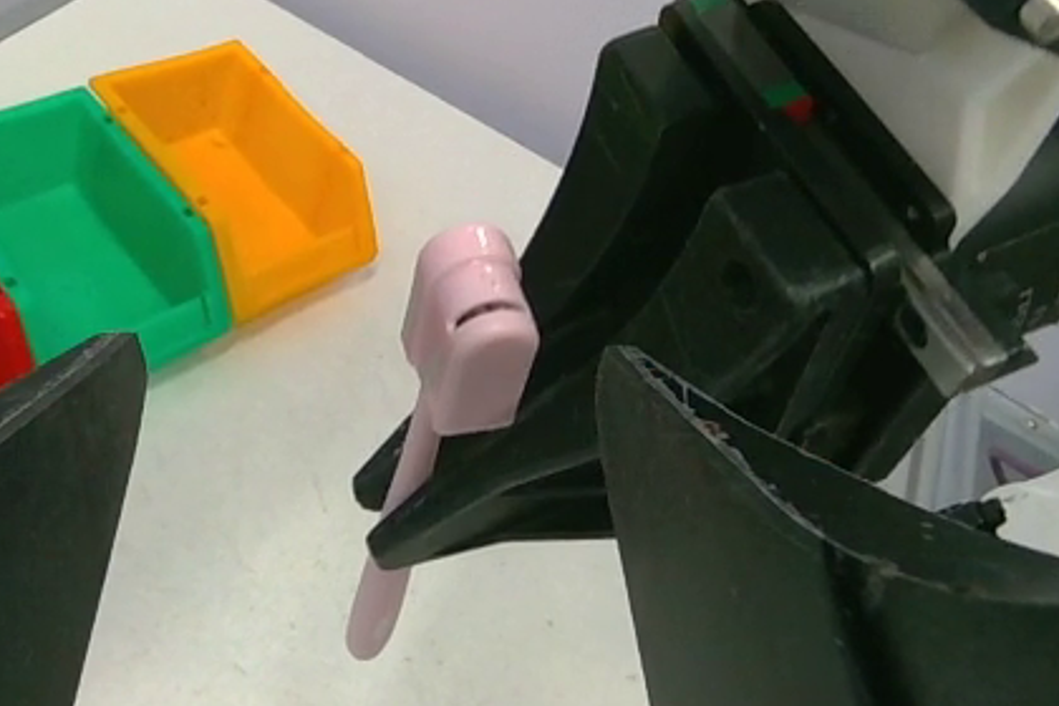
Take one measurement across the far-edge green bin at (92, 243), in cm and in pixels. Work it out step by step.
Physical span ≈ 18.5 cm
Opposite edges: (5, 109), (167, 362)
Span in the image = √((167 - 5)² + (362 - 109)²) = 300 px
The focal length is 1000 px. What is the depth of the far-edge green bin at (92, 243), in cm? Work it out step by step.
Distance from the camera = focal length × physical span / span in the image = 1000 × 18.5 / 300 = 61.7 cm
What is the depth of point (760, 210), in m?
0.143
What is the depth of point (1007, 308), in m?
0.141
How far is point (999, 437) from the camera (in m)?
0.769
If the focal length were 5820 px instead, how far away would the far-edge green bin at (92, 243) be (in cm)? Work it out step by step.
Distance from the camera = focal length × physical span / span in the image = 5820 × 18.5 / 300 = 358.9 cm
